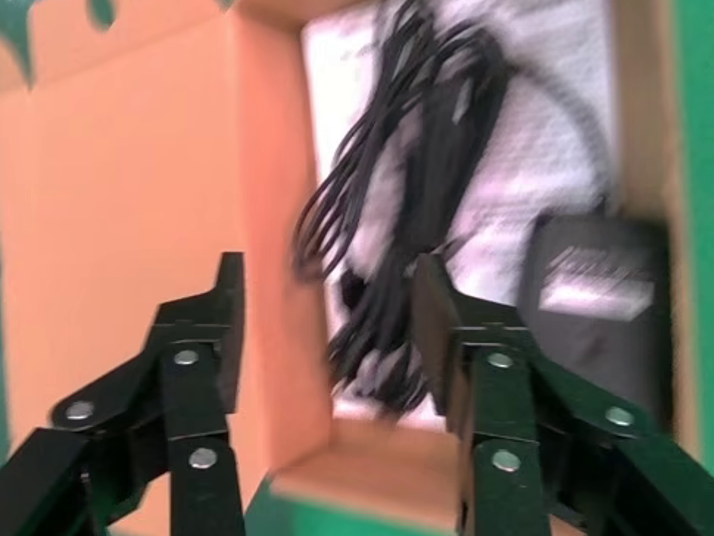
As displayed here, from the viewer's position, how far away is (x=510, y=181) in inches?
10.87

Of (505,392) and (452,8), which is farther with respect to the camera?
(452,8)

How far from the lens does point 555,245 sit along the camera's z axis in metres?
0.25

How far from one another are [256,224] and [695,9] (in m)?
0.19

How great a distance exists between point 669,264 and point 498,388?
0.467 ft

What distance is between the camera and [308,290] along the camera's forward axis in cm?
32.2

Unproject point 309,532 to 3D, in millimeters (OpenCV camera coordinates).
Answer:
(-28, 152, 368)

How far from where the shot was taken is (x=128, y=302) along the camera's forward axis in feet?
1.31

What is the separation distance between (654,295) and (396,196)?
0.11 m

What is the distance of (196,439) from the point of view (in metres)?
0.10

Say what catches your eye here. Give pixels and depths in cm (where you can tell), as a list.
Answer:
- box [649,78]: 24.1 cm
- cable [435,164]

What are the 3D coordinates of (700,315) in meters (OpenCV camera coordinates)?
(0.123, 0.017, 0.243)

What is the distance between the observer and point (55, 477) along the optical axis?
88mm

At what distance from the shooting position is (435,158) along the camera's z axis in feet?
0.90

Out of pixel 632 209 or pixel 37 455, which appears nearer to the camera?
pixel 37 455

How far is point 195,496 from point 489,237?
217 millimetres

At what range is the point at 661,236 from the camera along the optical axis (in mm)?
231

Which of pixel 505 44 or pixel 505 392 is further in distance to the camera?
pixel 505 44
